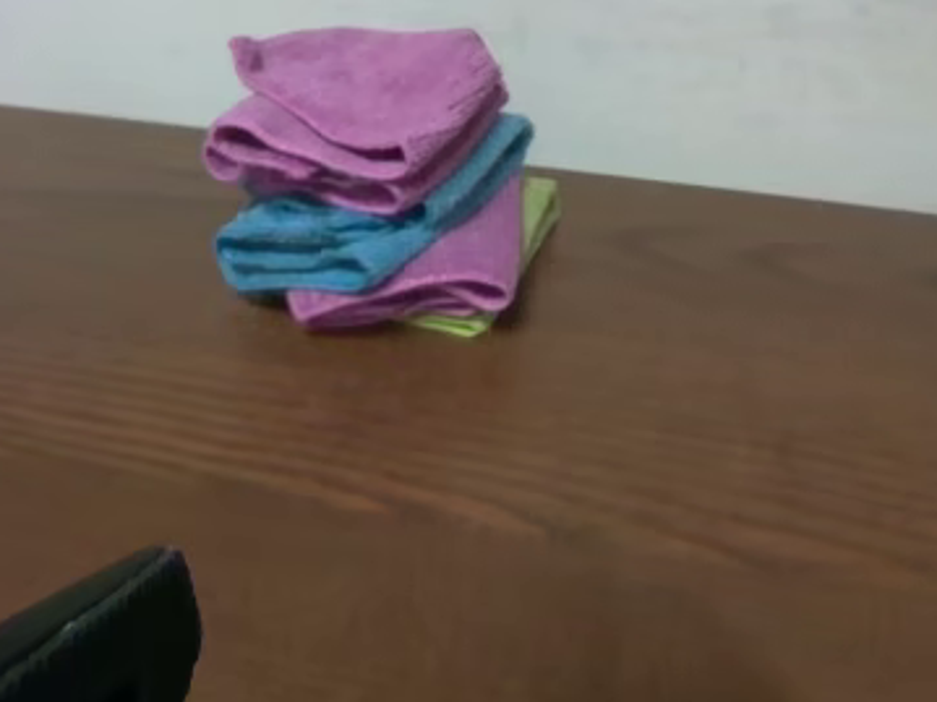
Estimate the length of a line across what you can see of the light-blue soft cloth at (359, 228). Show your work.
Actual span: about 15.6 cm
Edge pixels: (226, 275), (509, 177)
Span in the image = sqrt((509 - 226)^2 + (275 - 177)^2) = 299 px
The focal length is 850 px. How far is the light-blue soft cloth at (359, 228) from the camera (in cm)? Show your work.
Depth = focal length * actual span / span in the image = 850 * 15.6 / 299 = 44.3 cm
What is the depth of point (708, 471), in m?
0.362
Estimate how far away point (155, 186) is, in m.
0.567
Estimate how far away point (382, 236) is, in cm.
39.9
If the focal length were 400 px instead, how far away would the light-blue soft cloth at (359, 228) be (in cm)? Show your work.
Depth = focal length * actual span / span in the image = 400 * 15.6 / 299 = 20.9 cm
